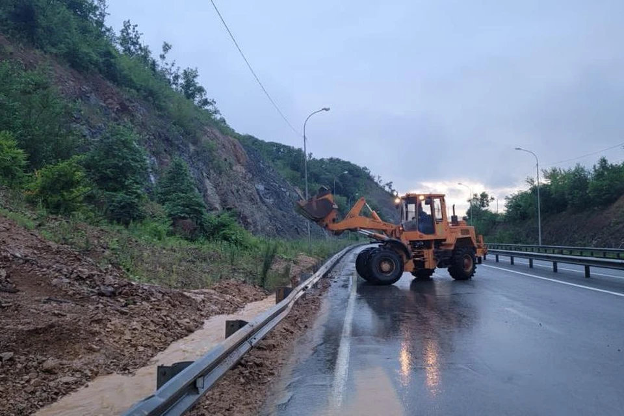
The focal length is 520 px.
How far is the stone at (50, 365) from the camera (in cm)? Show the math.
Edges: (41, 366), (60, 366)
True span ≈ 21.3 cm
Span in pixels = 60 − 41 = 19 px
Distance = focal length × true span / span in pixels = 520 × 21.3 / 19 = 582.9 cm
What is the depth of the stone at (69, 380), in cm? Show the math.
Edges: (59, 380), (78, 379)
True span ≈ 21.1 cm
Span in pixels = √((78 − 59)² + (380 − 379)²) = 19 px
Distance = focal length × true span / span in pixels = 520 × 21.1 / 19 = 577.5 cm
